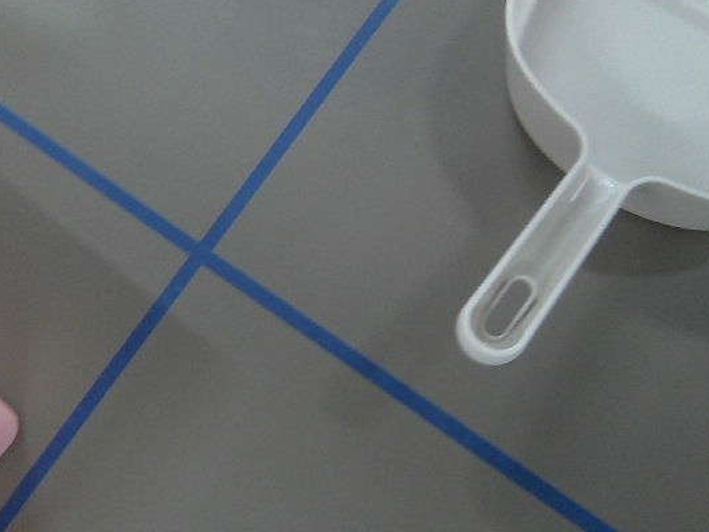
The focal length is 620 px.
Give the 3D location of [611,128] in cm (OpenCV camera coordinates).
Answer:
(15.7, -8.4, 38.2)

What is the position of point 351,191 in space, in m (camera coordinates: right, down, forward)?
(-0.002, -0.046, 0.388)

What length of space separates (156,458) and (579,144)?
0.288 meters

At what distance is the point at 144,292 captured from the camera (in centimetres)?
38.4

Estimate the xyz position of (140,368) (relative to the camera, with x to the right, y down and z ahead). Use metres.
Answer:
(-0.127, 0.061, 0.371)

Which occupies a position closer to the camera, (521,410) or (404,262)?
(521,410)

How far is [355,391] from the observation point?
1.170 feet

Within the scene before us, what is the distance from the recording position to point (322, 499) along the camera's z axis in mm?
343

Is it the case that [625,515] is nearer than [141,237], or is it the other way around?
[625,515]

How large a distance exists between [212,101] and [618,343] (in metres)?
0.292

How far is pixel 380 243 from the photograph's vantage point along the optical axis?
0.378m

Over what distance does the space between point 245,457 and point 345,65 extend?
0.253m

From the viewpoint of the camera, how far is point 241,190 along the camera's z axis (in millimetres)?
395

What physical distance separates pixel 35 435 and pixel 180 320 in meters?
0.107

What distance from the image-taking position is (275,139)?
1.319 ft

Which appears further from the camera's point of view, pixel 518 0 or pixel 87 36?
pixel 87 36

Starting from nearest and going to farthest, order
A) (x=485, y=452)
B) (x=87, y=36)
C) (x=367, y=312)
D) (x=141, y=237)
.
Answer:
(x=485, y=452) < (x=367, y=312) < (x=141, y=237) < (x=87, y=36)

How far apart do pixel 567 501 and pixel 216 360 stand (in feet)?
0.692

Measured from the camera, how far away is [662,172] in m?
0.372

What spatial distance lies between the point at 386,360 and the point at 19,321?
227 millimetres

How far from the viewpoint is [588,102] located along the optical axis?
38.7cm

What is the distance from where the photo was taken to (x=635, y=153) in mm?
377

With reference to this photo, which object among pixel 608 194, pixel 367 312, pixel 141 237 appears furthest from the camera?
pixel 141 237
